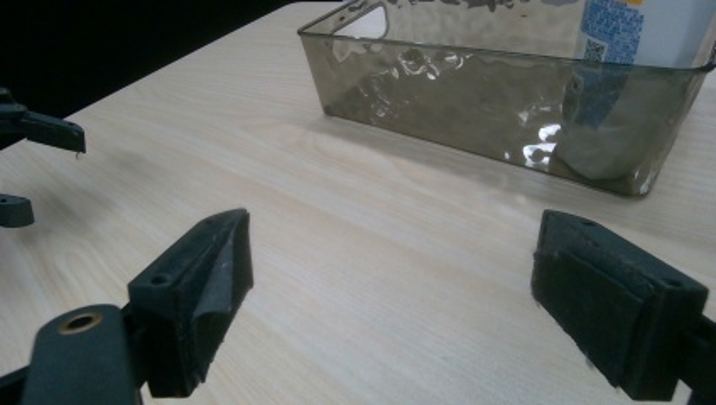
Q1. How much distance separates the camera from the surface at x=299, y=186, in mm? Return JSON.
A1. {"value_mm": 276}

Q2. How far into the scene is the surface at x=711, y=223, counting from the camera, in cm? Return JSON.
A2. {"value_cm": 18.7}

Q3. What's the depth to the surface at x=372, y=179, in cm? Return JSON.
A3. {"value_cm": 26.5}

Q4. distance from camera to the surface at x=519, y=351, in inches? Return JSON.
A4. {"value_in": 6.3}

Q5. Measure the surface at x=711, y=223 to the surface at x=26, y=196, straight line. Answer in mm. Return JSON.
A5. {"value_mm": 520}

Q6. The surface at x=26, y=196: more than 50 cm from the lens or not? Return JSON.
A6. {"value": false}

